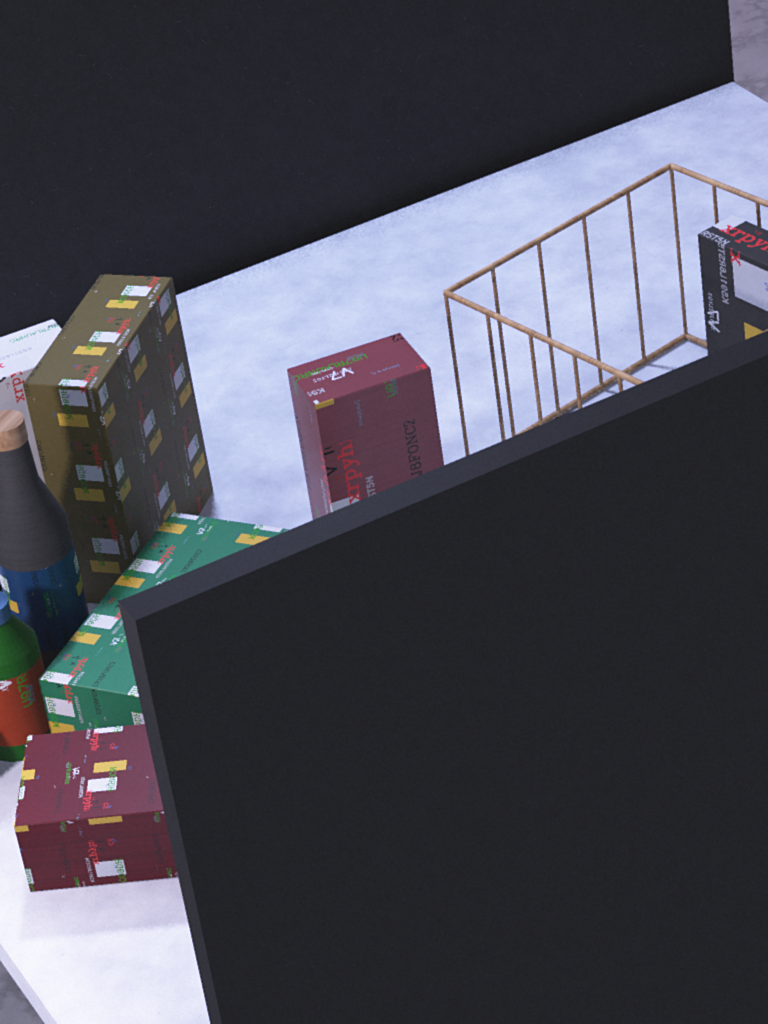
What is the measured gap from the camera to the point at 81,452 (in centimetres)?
244.6

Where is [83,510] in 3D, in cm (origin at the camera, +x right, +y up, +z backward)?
(-23.5, 0.1, -248.0)

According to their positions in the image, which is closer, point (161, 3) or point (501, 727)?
point (501, 727)

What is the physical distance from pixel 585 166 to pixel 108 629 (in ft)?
2.823

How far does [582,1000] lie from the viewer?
1.808 m

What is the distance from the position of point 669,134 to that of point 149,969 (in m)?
1.203

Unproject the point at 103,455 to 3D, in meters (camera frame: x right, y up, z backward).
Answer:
(-0.216, 0.044, -2.441)

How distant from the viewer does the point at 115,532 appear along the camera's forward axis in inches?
97.76

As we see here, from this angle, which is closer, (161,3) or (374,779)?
(374,779)

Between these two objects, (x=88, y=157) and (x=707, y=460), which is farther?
(x=88, y=157)

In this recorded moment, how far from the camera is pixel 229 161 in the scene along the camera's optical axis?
2.908 m

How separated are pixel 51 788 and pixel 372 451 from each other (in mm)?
395

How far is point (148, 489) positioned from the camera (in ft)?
8.242

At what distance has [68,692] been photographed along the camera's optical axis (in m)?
2.349

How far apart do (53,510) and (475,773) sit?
2.499 feet

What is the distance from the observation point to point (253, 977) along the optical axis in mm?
1674

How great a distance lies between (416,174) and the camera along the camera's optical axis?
301.7 cm
